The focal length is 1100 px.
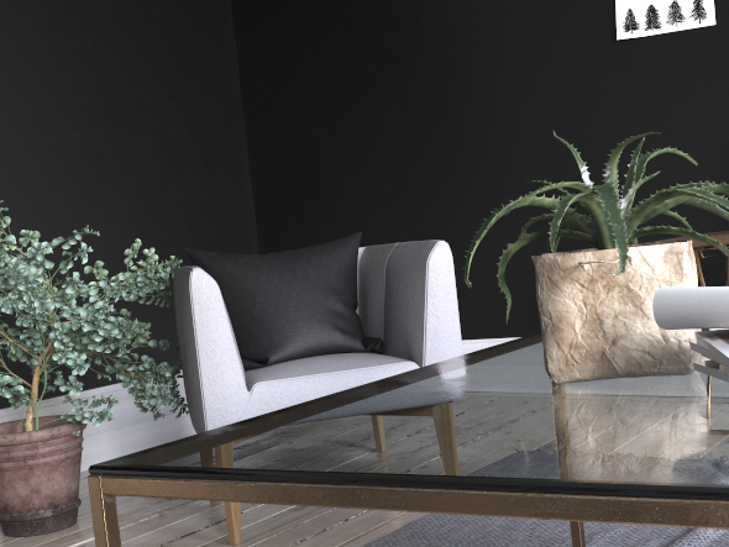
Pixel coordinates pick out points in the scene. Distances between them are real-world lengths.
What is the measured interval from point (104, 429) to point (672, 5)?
2.94m

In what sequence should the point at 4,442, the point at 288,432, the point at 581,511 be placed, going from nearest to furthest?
the point at 581,511 → the point at 288,432 → the point at 4,442

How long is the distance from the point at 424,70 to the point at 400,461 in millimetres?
4053

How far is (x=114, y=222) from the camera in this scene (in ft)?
15.9

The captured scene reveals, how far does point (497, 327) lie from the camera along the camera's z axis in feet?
16.3

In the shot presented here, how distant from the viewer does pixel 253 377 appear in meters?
3.24

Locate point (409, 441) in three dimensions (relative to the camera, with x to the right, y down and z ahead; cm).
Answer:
(5, 20, 131)

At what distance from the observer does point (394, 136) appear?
5.19 meters

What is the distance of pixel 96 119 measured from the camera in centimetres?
481

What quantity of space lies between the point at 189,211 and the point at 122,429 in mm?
1127

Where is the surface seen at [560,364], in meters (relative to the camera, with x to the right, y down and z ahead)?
(0.29, 0.14, 1.64)

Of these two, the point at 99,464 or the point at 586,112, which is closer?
the point at 99,464

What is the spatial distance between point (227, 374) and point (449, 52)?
7.97 feet

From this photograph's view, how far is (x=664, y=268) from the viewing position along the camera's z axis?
159 cm

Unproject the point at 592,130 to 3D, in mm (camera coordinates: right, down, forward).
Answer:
(960, -605, 4661)

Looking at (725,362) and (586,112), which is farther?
(586,112)

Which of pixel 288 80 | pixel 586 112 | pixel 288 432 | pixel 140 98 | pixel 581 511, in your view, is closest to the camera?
pixel 581 511

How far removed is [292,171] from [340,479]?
4.45m

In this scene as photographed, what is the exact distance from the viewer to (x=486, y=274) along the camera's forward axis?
16.4 feet

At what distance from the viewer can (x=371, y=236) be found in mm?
5306

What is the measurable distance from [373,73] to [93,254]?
1584 millimetres

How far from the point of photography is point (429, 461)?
118cm
